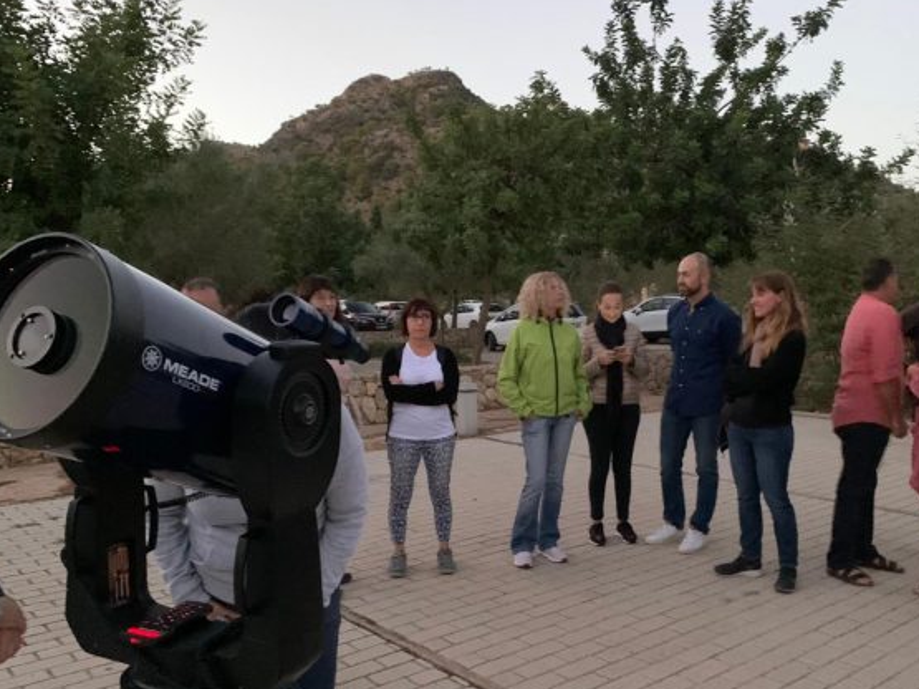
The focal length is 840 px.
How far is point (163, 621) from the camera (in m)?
1.475
